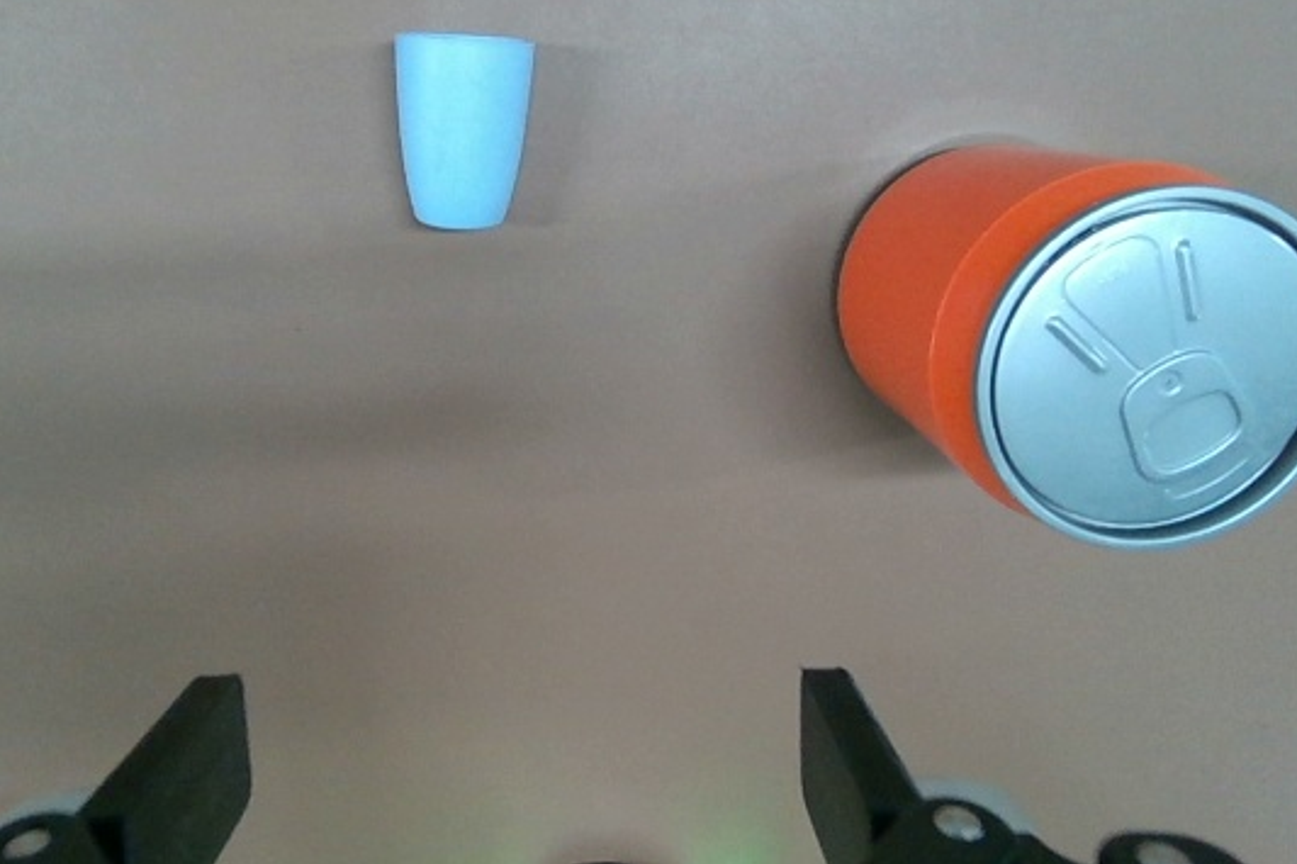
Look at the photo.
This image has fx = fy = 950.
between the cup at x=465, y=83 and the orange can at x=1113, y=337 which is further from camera The cup, it's more distant.
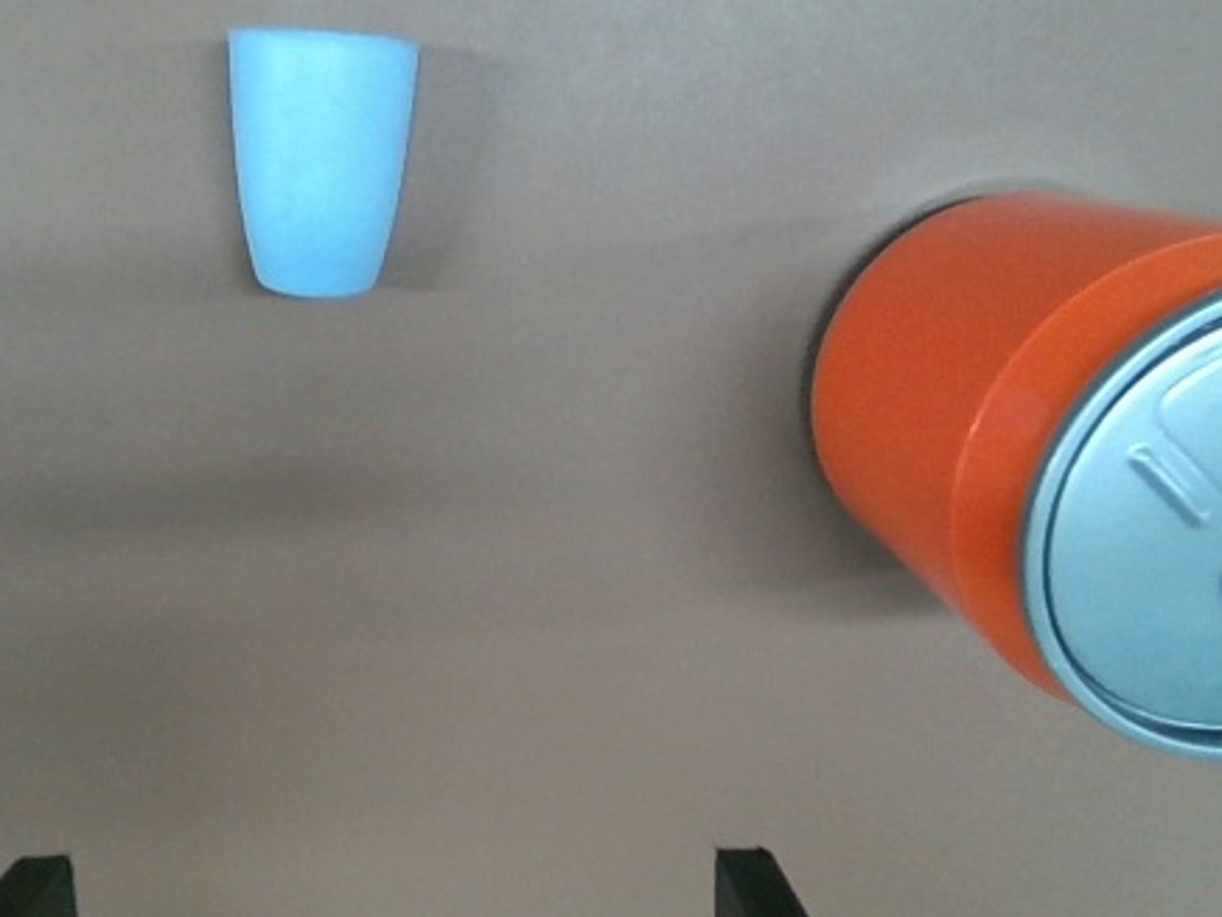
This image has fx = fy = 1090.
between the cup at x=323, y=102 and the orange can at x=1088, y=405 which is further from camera The cup, it's more distant.
